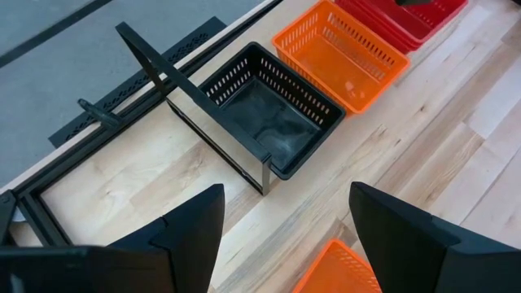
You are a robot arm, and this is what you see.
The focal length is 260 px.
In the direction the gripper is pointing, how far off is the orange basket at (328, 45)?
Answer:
35.7 cm
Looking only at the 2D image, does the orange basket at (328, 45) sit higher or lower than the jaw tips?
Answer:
higher
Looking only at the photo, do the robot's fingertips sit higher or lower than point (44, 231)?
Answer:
higher
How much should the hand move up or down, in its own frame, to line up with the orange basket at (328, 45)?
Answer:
6.7 cm up
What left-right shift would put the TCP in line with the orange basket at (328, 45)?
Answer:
9.3 cm right
